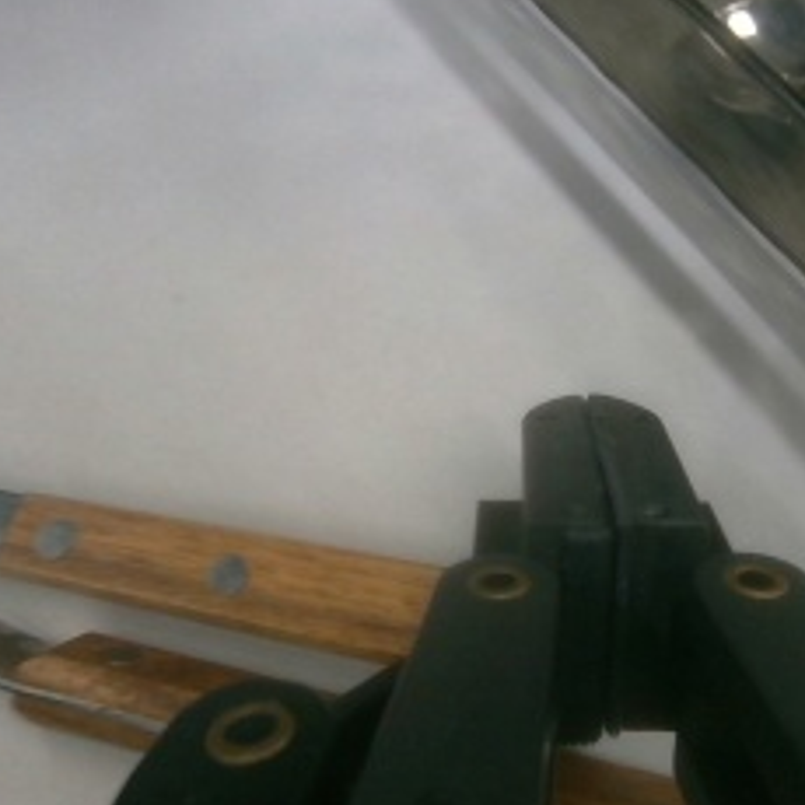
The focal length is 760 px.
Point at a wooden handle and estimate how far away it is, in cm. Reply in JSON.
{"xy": [323, 596], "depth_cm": 11.1}
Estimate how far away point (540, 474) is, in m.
0.086
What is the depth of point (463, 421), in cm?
13.3
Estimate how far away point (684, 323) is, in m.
0.141
